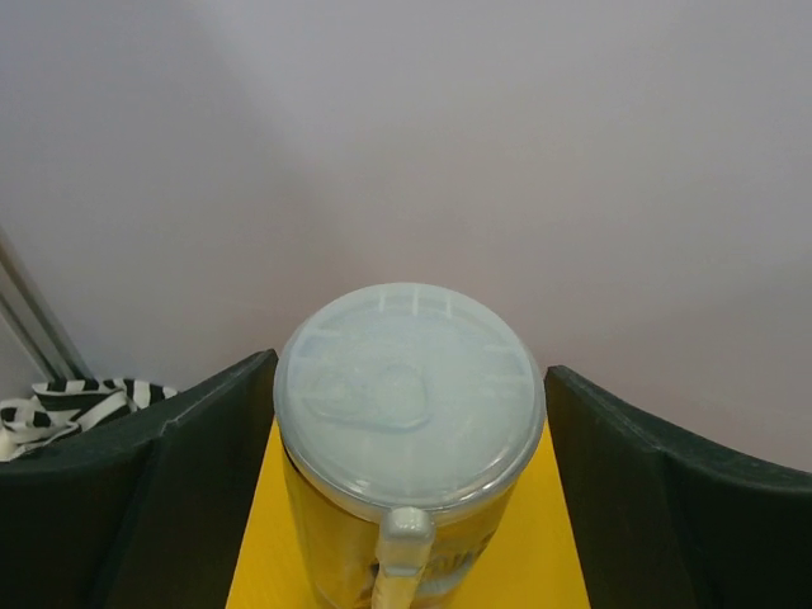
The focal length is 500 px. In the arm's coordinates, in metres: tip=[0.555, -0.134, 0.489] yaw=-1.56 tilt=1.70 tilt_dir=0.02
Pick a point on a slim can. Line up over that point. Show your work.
Slim can: pixel (406, 393)
Where the gripper would land: (411, 370)
Gap right in the image ≈ -0.003 m
Gap up in the image ≈ -0.027 m
Image right, in the arm's axes = (cos(yaw), sin(yaw)) = (cos(-1.56), sin(-1.56)) = (0.011, -1.000)
Image up, in the arm's axes = (-sin(yaw), cos(yaw)) = (1.000, 0.011)
Move = gap right × image right + gap up × image up = -0.003 × (0.011, -1.000) + (-0.027) × (1.000, 0.011) = (-0.027, 0.003) m
Goal = tip + move = (0.555, -0.134) + (-0.027, 0.003) = (0.528, -0.131) m
Length of the move = √((-0.027)² + 0.003²) = 0.027 m
Already lined up (within 0.02 m)? 0.027 ≥ 0.02, so no
